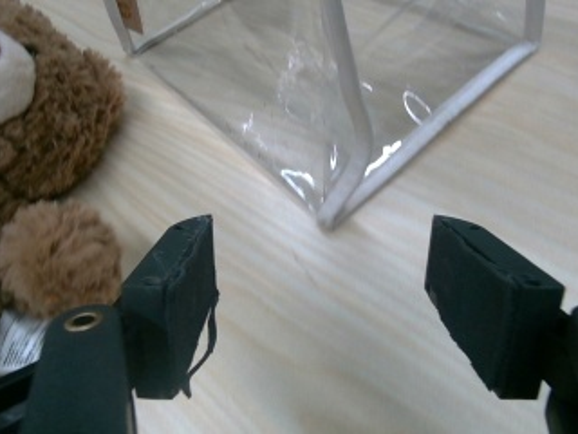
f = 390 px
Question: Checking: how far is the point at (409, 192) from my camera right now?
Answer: 21.6cm.

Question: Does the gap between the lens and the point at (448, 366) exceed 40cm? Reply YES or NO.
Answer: NO.

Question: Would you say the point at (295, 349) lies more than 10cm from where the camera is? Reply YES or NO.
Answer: YES.

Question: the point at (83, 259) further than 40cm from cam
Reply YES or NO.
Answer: NO.

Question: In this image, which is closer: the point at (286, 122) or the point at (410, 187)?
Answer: The point at (410, 187).

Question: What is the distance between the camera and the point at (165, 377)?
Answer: 7.2cm.

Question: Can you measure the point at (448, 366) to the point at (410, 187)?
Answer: 9.6cm.

